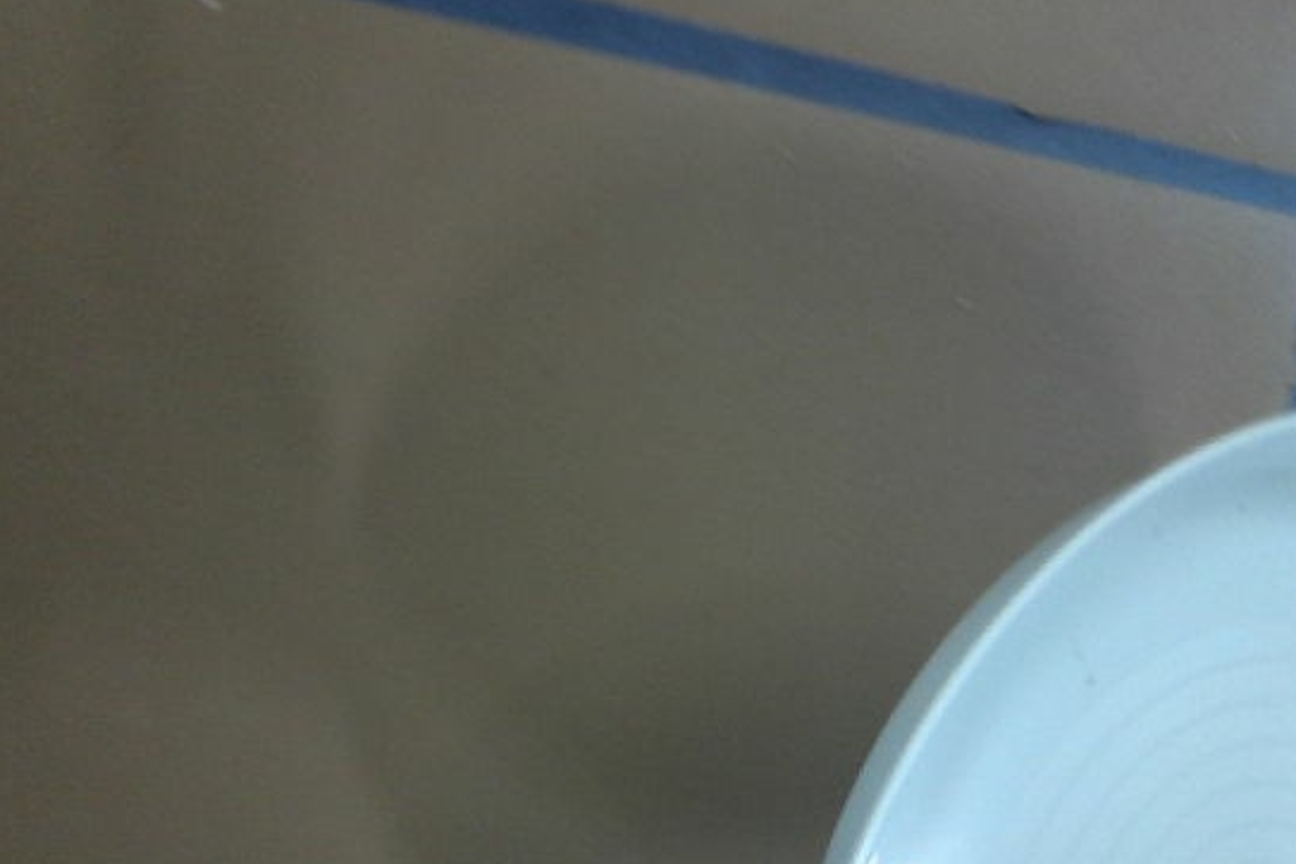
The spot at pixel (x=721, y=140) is 0 centimetres above the work surface.
